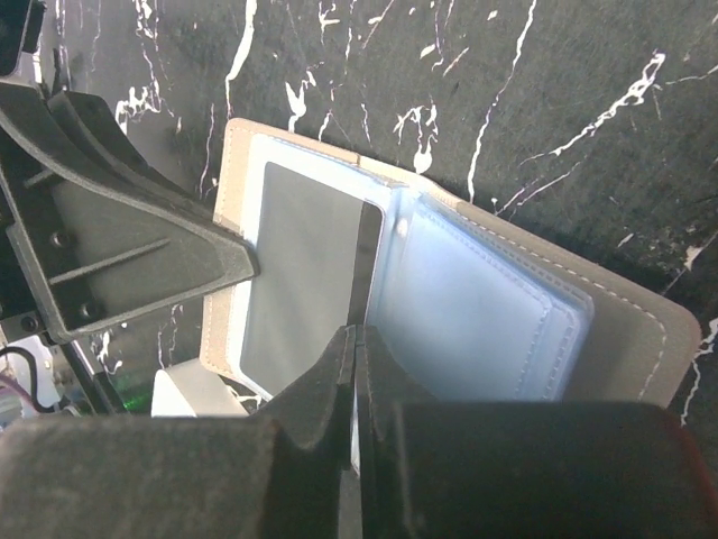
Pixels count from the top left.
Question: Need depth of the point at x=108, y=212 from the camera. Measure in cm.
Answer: about 18.4 centimeters

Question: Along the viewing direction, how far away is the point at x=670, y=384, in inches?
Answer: about 4.0 inches

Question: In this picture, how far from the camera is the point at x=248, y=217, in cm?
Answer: about 17.7 centimeters

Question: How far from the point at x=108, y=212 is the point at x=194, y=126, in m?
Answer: about 0.057 meters

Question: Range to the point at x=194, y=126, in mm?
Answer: about 216 millimeters

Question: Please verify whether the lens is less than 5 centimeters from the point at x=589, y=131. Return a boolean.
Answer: false

